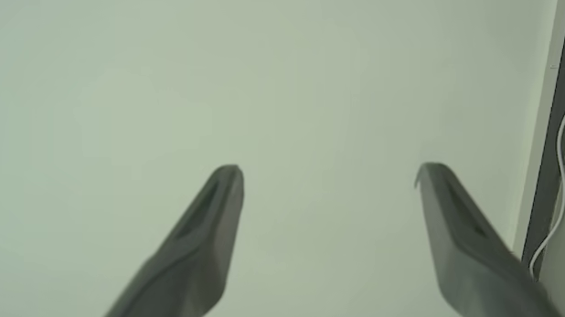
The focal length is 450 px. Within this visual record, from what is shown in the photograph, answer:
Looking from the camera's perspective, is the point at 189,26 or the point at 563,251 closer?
the point at 189,26

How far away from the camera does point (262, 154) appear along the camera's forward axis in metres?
0.724

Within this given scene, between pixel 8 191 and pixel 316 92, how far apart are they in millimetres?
493

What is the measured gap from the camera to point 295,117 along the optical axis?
694 mm

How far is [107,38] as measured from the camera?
60.3 centimetres

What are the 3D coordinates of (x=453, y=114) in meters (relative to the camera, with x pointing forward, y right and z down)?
(0.710, 0.277, -0.071)

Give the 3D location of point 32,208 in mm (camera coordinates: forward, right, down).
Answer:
(732, -388, 78)

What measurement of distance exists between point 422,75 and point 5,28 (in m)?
0.572

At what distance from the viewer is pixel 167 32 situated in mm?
605

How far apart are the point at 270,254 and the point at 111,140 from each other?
0.337 metres

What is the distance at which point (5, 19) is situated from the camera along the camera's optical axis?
0.577 metres

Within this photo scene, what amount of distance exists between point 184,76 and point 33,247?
1.291ft

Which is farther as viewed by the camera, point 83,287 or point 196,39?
point 83,287

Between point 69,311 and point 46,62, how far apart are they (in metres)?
0.466

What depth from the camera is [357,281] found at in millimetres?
874

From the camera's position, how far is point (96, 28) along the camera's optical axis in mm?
593

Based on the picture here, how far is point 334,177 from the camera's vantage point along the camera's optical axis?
2.481ft

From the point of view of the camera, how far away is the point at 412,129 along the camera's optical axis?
0.719 m

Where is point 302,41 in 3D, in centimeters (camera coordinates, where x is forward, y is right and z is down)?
(62.8, 2.9, -16.5)

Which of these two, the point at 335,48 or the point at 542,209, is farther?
the point at 542,209

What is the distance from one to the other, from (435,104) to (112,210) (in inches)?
21.43
